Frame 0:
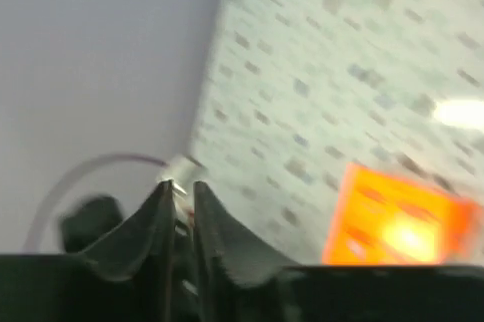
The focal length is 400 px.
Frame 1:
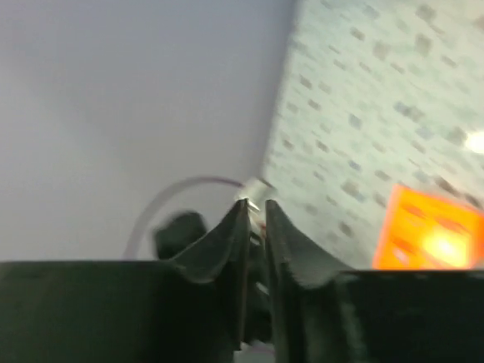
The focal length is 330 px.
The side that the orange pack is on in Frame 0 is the right.
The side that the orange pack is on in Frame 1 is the right.
